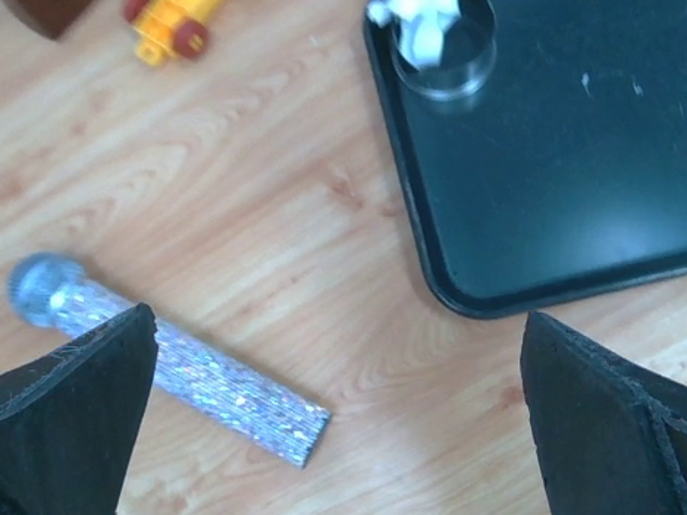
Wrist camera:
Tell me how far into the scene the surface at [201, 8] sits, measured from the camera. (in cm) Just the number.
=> 45.7
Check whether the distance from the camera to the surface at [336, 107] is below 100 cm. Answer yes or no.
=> Yes
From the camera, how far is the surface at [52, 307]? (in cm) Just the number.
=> 41.3
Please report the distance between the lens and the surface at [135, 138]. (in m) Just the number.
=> 0.465
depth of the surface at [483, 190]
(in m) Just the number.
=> 0.418
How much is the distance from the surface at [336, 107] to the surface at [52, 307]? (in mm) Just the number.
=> 233
